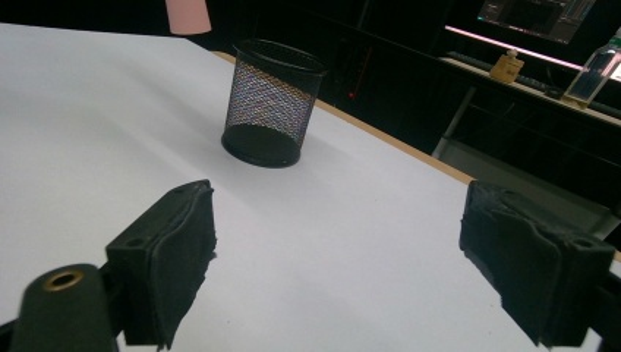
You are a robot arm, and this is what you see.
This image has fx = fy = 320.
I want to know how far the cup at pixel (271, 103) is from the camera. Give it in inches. The depth is 10.8 in.
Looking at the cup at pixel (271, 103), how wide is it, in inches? The cup at pixel (271, 103): about 2.9 in.
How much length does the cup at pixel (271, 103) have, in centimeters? 12.5 cm or so.
